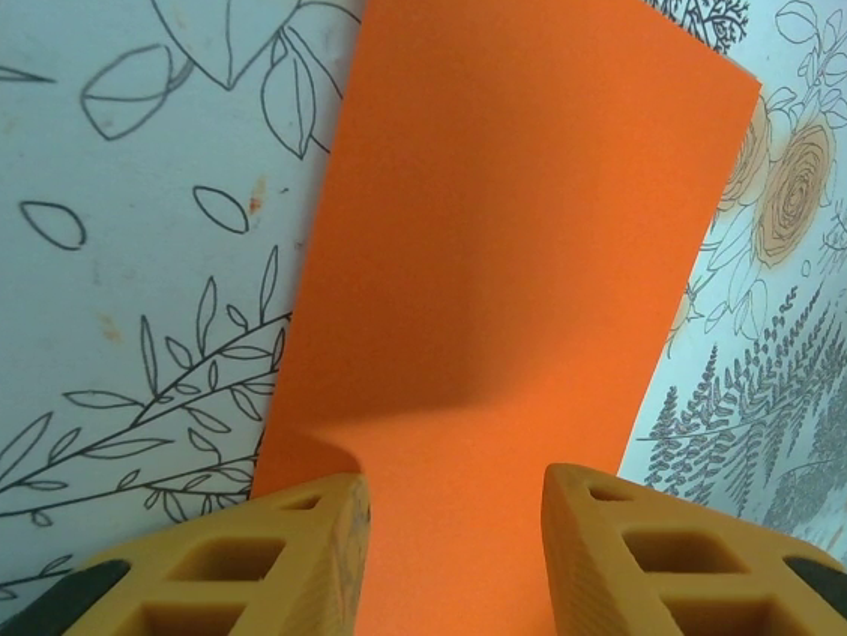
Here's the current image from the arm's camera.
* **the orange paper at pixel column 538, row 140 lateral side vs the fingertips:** right
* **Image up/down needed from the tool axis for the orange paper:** up
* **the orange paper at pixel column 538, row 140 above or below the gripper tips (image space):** above
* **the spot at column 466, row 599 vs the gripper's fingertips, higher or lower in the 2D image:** lower
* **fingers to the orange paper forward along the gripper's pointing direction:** 0.020 m
